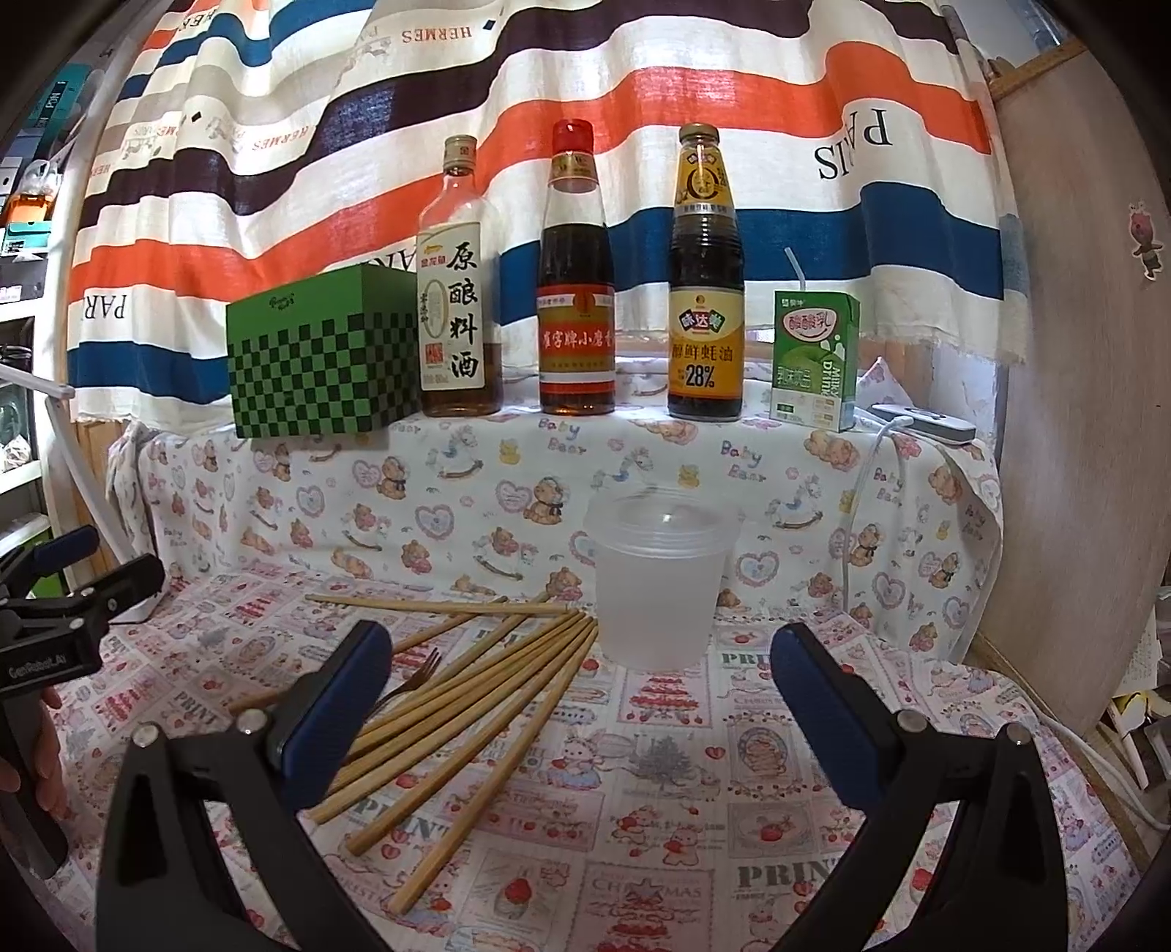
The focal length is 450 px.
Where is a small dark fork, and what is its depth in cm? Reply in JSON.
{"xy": [410, 685], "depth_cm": 25.0}
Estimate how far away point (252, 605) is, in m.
0.32
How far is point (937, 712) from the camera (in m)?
0.19
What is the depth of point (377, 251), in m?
0.40
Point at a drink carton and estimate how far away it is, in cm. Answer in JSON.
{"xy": [813, 359], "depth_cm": 30.0}
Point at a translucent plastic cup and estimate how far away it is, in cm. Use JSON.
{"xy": [659, 578], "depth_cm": 24.1}
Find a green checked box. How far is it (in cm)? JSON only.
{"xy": [315, 359], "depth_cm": 30.0}
